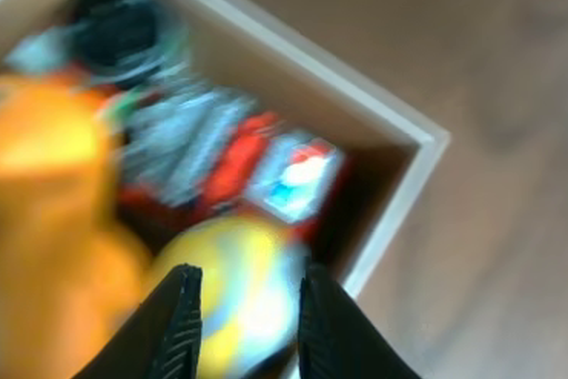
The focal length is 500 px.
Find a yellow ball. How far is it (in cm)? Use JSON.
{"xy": [238, 257], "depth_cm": 17.2}
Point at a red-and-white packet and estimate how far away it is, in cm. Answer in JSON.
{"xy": [283, 171], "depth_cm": 21.5}
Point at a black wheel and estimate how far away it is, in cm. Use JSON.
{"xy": [115, 20], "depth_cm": 22.2}
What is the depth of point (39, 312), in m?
0.175
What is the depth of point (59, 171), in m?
0.194
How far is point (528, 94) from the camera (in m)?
0.316
